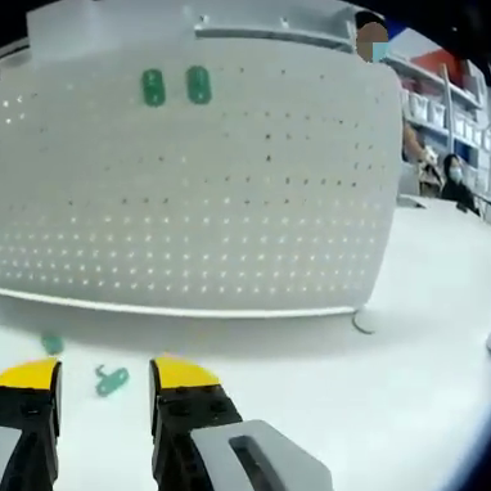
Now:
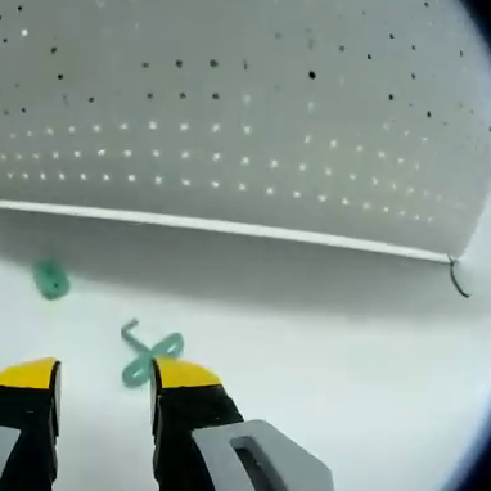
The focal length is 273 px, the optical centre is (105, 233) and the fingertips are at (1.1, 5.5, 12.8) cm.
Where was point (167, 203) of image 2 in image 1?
[138, 298]
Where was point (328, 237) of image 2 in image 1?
[260, 312]
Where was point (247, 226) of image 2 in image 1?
[200, 311]
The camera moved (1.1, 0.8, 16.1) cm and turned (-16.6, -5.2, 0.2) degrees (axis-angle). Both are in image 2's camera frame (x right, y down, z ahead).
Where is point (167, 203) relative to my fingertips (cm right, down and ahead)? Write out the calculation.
Match in image 1: (138, 298)
Lens distortion: too large to triangulate
Estimated depth ~ 25.4 cm
Right of the camera = (x - centre x) * depth / focal length = (167 - 105) * 25.4 / 273 = 5.8 cm
Down from the camera = (y - centre y) * depth / focal length = (203 - 233) * 25.4 / 273 = -2.8 cm
From the fingertips = (right, down, depth) - fingertips = (5.8, -2.8, 25.4) - (1.1, 5.5, 12.8) = (4.7, -8.3, 12.6) cm
Between the fingers? no
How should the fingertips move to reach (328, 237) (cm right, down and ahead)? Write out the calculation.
Match in image 1: (260, 312)
Lens distortion: too large to triangulate
Estimated depth ~ 19.7 cm
Right of the camera ~ 21.4 cm
Down from the camera ~ 0.4 cm
From the fingertips = (right, down, depth) - fingertips = (21.4, 0.4, 19.7) - (1.1, 5.5, 12.8) = (20.3, -5.1, 6.9) cm
Between the fingers? no
